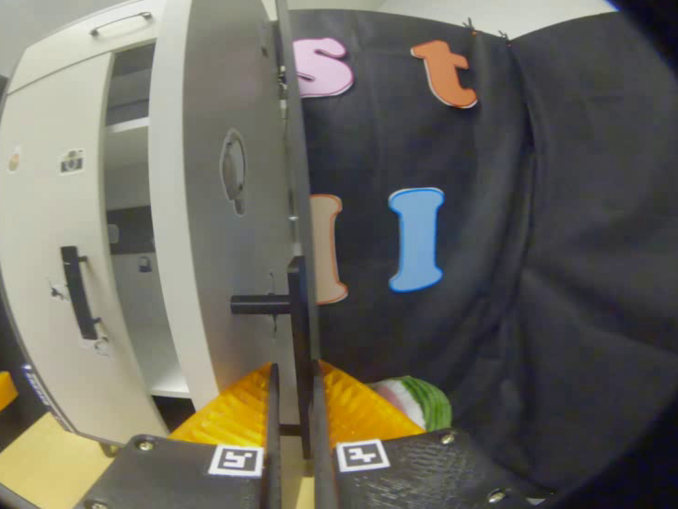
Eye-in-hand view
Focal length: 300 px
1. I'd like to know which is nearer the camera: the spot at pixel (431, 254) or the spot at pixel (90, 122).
The spot at pixel (90, 122).
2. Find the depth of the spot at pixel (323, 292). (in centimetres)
62.7cm.
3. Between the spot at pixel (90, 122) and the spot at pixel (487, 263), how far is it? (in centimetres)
76.4cm.
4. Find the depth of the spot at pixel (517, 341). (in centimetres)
60.9cm.
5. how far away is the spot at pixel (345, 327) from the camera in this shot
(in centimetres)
65.4cm.
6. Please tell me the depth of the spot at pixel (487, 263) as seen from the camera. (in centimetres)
62.6cm.
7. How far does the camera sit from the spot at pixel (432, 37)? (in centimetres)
53.6cm.
